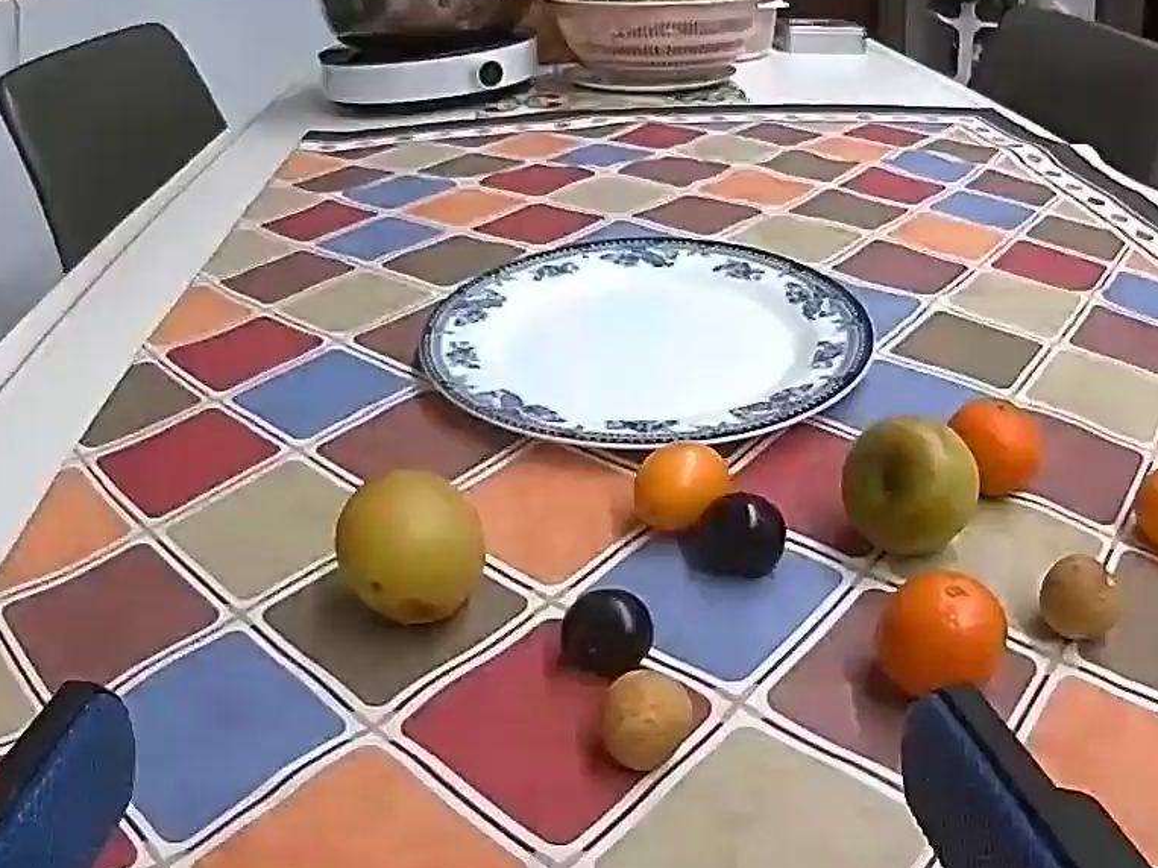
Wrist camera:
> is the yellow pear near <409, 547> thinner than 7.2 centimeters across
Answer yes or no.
yes
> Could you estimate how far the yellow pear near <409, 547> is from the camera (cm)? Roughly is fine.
about 29 centimeters
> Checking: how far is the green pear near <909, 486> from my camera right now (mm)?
about 292 millimeters
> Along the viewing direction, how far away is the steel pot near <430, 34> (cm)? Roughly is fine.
about 94 centimeters
